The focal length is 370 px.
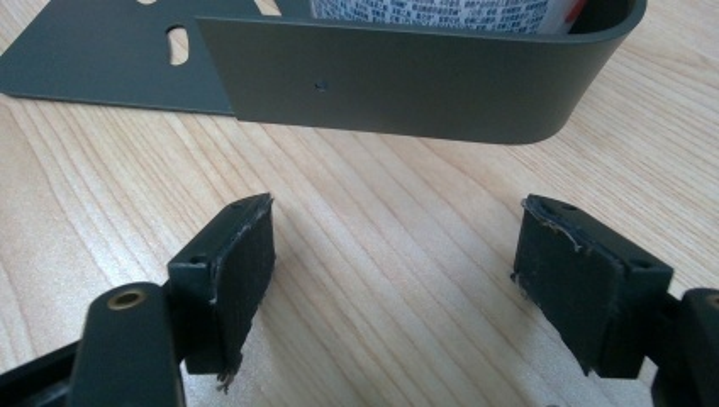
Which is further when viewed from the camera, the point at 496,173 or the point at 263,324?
the point at 496,173

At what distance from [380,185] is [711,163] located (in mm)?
110

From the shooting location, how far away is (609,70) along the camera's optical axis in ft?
0.466

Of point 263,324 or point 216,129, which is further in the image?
point 216,129

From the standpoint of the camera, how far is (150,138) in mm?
128

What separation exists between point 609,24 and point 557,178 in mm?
46

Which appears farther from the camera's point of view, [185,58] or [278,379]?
[185,58]

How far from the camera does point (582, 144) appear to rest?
12.5 centimetres

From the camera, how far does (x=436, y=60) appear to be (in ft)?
0.323

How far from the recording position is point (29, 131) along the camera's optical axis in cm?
13.0

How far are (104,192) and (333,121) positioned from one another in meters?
0.077

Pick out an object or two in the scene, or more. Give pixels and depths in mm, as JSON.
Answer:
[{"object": "table", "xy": [382, 204], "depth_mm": 115}]

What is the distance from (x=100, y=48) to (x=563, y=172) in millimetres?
182

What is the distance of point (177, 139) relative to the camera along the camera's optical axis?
12.7 cm

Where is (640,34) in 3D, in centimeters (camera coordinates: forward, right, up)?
(15.2, 11.7, 7.0)

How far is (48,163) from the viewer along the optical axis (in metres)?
0.123

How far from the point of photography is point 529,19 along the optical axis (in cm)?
9.4

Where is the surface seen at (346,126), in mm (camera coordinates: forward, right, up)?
(127, -4, 26)
